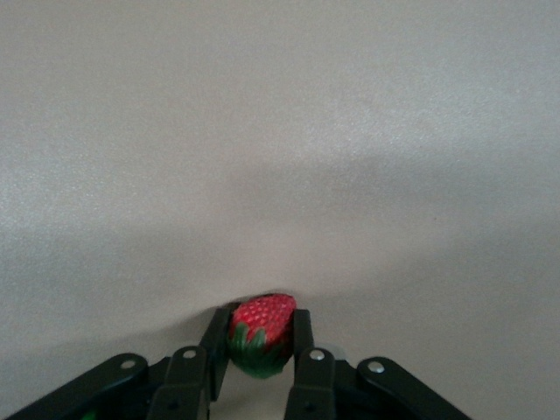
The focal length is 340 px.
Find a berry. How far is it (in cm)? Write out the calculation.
Pixel: (260, 332)
Opposite edges: (257, 377), (263, 295)
Size in pixels = sqrt((263 - 257)^2 + (377 - 295)^2) = 82 px
Real size: about 3.4 cm
Distance from the camera = focal length * real size / size in pixels = 340 * 3.4 / 82 = 14.1 cm
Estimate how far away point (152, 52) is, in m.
0.15
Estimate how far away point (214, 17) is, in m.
0.15
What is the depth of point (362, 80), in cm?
16.2
